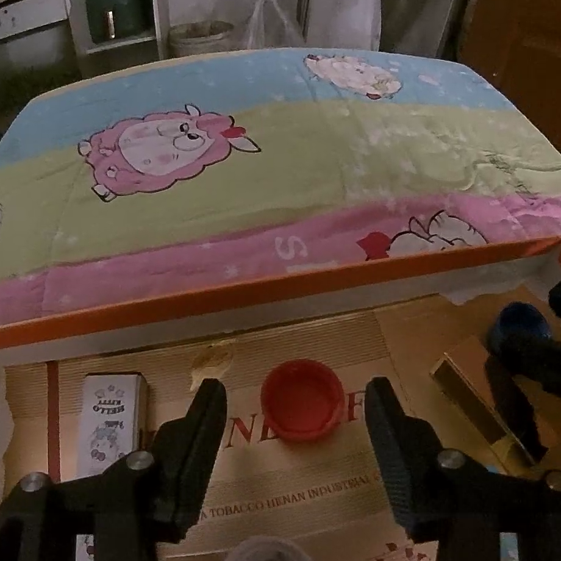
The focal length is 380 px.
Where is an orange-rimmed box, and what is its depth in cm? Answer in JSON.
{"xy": [242, 292], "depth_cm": 13.7}
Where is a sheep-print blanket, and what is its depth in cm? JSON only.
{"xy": [242, 170], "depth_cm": 22.2}
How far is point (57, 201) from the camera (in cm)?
20.4
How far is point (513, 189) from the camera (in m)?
0.238
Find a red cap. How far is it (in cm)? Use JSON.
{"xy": [301, 400], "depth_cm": 13.6}
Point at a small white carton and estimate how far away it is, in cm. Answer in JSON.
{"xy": [112, 423], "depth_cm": 12.0}
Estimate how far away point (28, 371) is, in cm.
13.7
